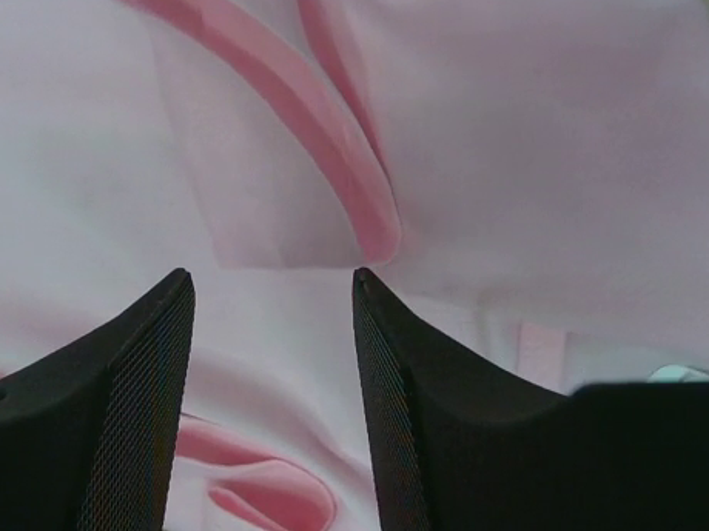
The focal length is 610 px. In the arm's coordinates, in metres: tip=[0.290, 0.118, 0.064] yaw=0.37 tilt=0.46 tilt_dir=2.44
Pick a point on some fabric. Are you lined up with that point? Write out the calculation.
Fabric: pixel (267, 60)
Spot straight below the gripper: (312, 191)
Error right in the picture ≈ -0.013 m
Error up in the picture ≈ 0.041 m
Picture right, in the arm's axes = (cos(yaw), sin(yaw)) = (cos(0.37), sin(0.37)) = (0.932, 0.362)
Picture up, in the arm's axes = (-sin(yaw), cos(yaw)) = (-0.362, 0.932)
Move = error right · picture right + error up · picture up = -0.013 · (0.932, 0.362) + 0.041 · (-0.362, 0.932) = (-0.027, 0.034) m
Target = tip + move = (0.290, 0.118) + (-0.027, 0.034) = (0.263, 0.152) m
Length of the move = √((-0.027)² + 0.034²) = 0.043 m
Lined up (within 0.02 m)? 0.043 ≥ 0.02, so no
